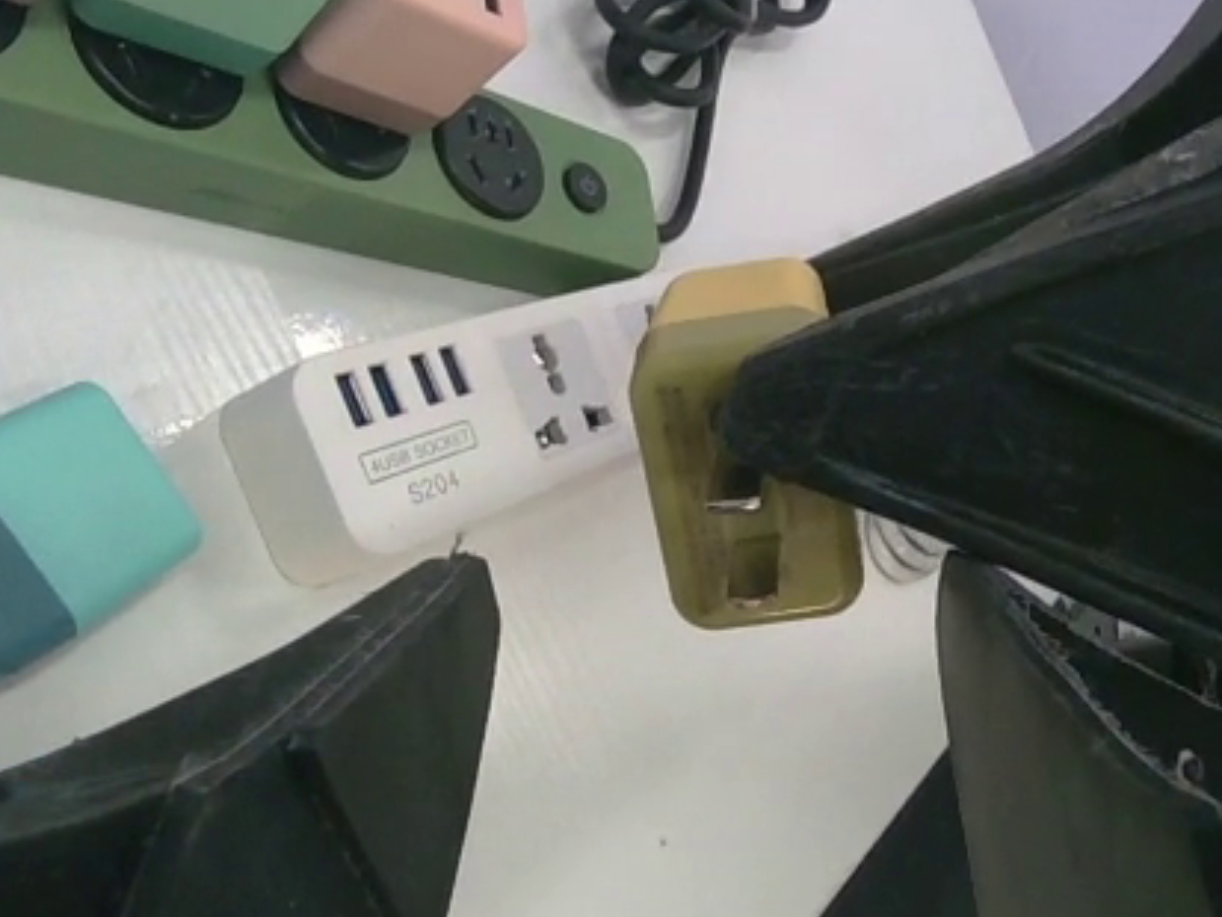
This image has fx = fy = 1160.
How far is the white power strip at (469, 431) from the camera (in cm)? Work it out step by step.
Actual size ≈ 4.7 cm
Opposite edges: (433, 331), (497, 509)
Size in pixels = √((497 − 433)² + (509 − 331)²) = 189 px
Depth = focal length × actual size ÷ size in pixels = 1160 × 4.7 ÷ 189 = 28.8 cm
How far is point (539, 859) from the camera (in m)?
0.303
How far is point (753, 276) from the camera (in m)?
0.160
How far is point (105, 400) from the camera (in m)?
0.225
